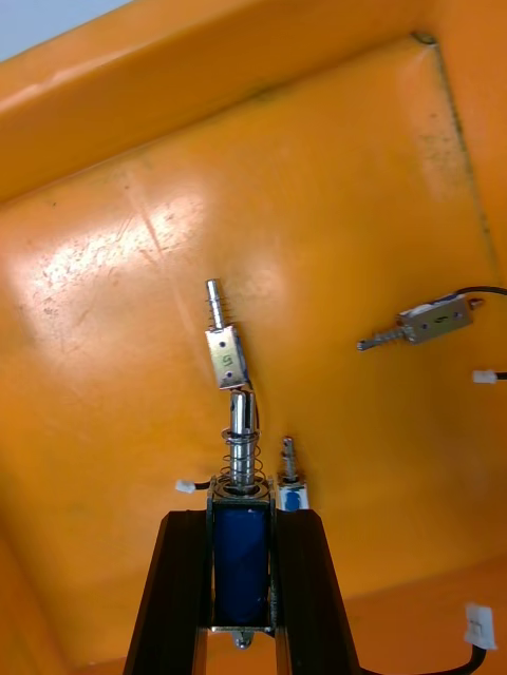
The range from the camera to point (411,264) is 203 millimeters.
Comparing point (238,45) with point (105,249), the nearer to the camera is point (238,45).
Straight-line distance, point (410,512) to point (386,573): 40 millimeters.
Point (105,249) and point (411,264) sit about 153 millimeters from each other.
